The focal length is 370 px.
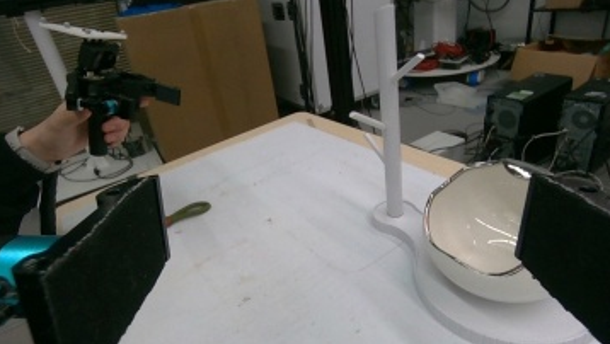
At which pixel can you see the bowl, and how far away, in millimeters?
(477, 232), 371 millimeters

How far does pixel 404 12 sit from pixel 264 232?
128.76 inches

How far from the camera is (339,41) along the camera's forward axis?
1319mm

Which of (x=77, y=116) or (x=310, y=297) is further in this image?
(x=77, y=116)

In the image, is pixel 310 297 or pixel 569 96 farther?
pixel 569 96

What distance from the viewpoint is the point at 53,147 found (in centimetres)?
46.9

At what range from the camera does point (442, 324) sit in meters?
0.337

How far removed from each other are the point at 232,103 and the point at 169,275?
1771 mm

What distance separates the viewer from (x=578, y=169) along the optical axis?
1.622 metres

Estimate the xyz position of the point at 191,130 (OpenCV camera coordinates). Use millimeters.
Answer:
(-640, -235, 2083)

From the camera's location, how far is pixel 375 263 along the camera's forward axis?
0.421m

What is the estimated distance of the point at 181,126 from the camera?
6.736 feet

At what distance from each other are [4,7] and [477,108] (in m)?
2.581

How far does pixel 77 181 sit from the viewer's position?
2.180 meters

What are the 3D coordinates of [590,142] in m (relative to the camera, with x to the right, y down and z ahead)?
(1.190, -0.124, 1.547)

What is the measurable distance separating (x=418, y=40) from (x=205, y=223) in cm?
328.3

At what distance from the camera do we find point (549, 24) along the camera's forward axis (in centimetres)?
289.8

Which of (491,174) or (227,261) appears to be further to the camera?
(227,261)
